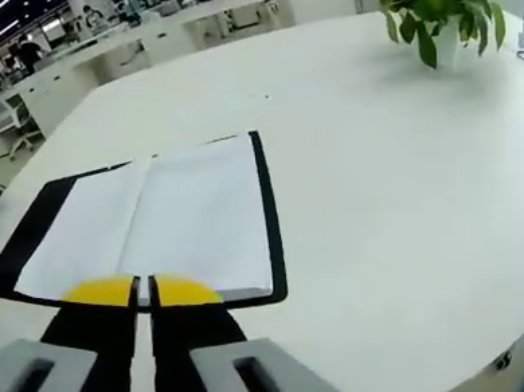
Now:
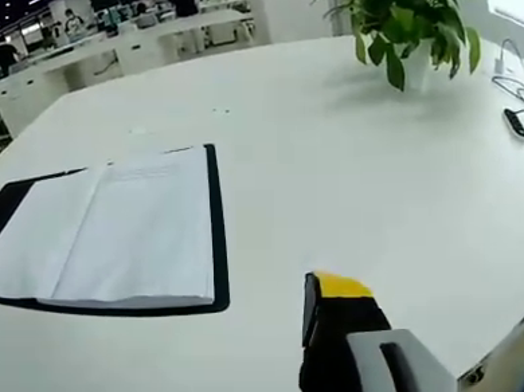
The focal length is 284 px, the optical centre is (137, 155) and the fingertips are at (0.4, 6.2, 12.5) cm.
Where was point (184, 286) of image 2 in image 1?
[243, 279]
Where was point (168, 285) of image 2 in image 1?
[227, 278]
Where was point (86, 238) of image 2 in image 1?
[139, 234]
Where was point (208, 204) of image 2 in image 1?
[259, 193]
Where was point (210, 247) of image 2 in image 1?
[265, 237]
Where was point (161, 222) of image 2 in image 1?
[215, 214]
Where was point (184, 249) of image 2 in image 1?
[241, 240]
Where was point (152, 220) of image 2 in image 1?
[205, 213]
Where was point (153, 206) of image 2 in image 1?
[205, 197]
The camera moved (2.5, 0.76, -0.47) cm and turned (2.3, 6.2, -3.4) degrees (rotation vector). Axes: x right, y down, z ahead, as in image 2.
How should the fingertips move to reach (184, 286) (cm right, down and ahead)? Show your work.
Same point in image 1: (243, 279)
Lens distortion: too large to triangulate
Depth by eye ≈ 26.0 cm
Right of the camera ≈ 4.7 cm
Down from the camera ≈ 13.2 cm
Offset = (right, down, depth) - fingertips = (4.7, 13.2, 26.0) - (0.4, 6.2, 12.5) = (4.3, 7.0, 13.5) cm
Would the fingertips close on that exact spot? no
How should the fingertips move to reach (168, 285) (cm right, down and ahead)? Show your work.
Same point in image 1: (227, 278)
Lens distortion: too large to triangulate
Depth by eye ≈ 26.8 cm
Right of the camera ≈ 3.1 cm
Down from the camera ≈ 13.3 cm
Offset = (right, down, depth) - fingertips = (3.1, 13.3, 26.8) - (0.4, 6.2, 12.5) = (2.7, 7.1, 14.3) cm
Would the fingertips close on that exact spot? no
